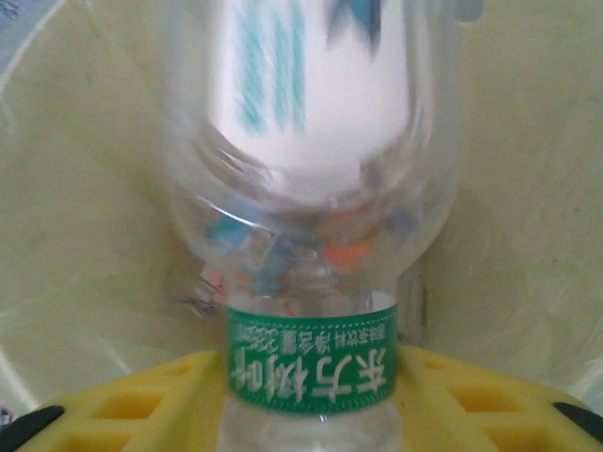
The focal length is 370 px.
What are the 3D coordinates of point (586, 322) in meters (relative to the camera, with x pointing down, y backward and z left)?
(0.031, -0.117, -0.091)

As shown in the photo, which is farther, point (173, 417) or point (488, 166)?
point (488, 166)

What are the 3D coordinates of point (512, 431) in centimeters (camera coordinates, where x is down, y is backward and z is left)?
(3.3, -5.8, -3.3)

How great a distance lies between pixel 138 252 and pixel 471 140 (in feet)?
0.745

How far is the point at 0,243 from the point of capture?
148 millimetres

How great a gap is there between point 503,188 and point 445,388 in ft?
0.572

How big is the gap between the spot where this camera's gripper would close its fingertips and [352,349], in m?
0.024

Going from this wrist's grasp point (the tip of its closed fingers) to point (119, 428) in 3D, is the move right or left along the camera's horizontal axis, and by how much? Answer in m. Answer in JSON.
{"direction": "left", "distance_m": 0.030}

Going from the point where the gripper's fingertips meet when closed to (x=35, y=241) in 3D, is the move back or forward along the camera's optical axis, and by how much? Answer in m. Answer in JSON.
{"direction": "forward", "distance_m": 0.073}

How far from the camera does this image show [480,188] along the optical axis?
0.234m

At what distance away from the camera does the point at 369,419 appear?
7.6cm

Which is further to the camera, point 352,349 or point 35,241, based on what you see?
point 35,241

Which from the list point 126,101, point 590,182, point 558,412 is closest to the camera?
point 558,412

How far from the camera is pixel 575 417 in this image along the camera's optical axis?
0.191 feet

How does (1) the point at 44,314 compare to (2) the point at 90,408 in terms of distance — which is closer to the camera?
(2) the point at 90,408

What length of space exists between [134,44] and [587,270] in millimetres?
242

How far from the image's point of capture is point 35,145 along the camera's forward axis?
0.176m

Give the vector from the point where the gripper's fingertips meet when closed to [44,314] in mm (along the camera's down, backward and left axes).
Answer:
(0, -53, 105)

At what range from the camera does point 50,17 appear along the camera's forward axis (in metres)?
0.172

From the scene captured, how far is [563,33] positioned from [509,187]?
7.9 centimetres

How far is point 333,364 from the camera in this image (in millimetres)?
72

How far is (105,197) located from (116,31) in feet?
0.306

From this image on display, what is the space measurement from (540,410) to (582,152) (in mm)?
130

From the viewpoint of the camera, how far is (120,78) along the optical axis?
0.212 meters

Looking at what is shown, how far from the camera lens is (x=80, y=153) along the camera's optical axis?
7.99 inches

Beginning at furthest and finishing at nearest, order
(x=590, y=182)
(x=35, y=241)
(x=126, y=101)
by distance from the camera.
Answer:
(x=126, y=101), (x=35, y=241), (x=590, y=182)

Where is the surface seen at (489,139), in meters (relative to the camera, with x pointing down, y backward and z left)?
(-0.052, -0.218, -0.111)
